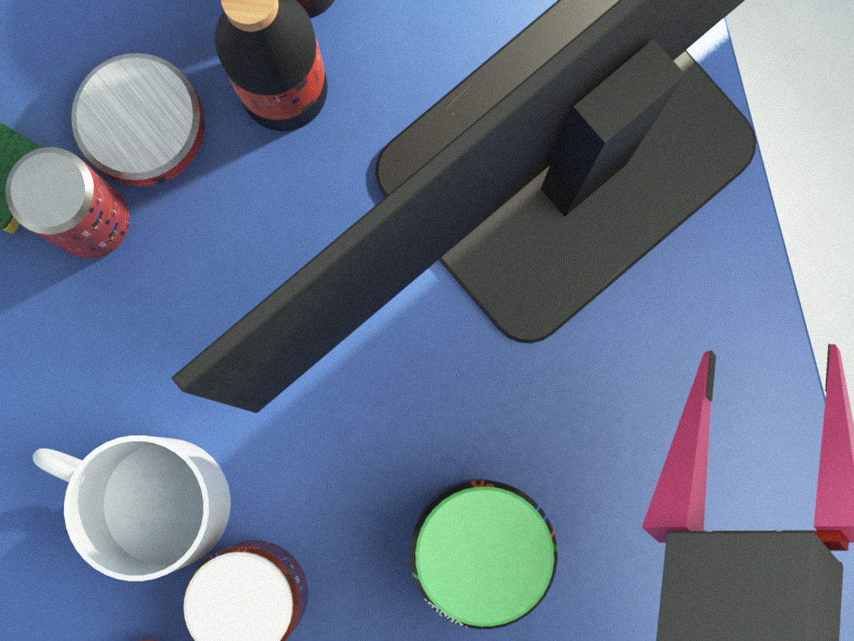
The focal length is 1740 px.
Tell me the distance from the camera to the jar @ <483, 554>. about 101 centimetres
Relative to the camera, is the can @ <138, 120> nearer than the point at <709, 626>? no
Work out how far the bottle @ <272, 61> is from the camera's viewpoint. about 102 centimetres
Is the point at <330, 573> less than 60 centimetres out from the lens? no
I'd like the distance from the camera to the point at <371, 162>. about 118 centimetres
What is the distance between the bottle @ <272, 61> and the point at <196, 255>, measured point to point? about 20 centimetres
Tell me how far it is between the jar @ <483, 554> and the can @ <138, 120>. about 37 centimetres
How far away from the viewer does the point at <692, 127> sit? about 117 centimetres
